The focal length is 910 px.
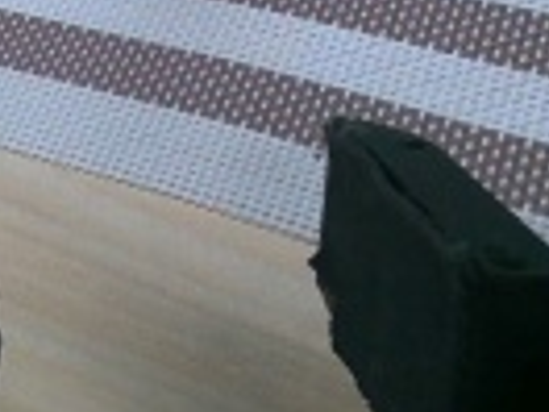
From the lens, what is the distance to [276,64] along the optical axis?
149mm

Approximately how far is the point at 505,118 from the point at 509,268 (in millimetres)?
72

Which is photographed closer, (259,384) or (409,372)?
(409,372)

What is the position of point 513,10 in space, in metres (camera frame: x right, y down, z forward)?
(0.037, -0.031, 0.152)

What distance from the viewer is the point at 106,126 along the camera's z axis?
5.75 inches

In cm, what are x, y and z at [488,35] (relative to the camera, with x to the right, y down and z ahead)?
(3.3, -2.7, 15.0)

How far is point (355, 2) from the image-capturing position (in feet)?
0.505

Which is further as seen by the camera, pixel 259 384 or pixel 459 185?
pixel 259 384

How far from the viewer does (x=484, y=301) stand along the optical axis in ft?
0.246

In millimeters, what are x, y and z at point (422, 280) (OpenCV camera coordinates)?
(12, 6, 81)

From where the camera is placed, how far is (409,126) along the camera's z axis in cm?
14.4

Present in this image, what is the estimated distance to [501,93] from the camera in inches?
5.74

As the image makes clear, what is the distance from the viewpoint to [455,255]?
3.03 inches

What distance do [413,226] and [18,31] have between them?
97 mm

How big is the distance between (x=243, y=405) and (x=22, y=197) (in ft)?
0.155

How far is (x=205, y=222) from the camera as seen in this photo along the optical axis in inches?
5.48

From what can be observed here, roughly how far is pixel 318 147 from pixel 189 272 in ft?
0.091

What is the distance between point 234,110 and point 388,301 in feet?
0.213

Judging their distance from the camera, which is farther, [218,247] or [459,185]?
[218,247]

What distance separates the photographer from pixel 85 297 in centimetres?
13.5
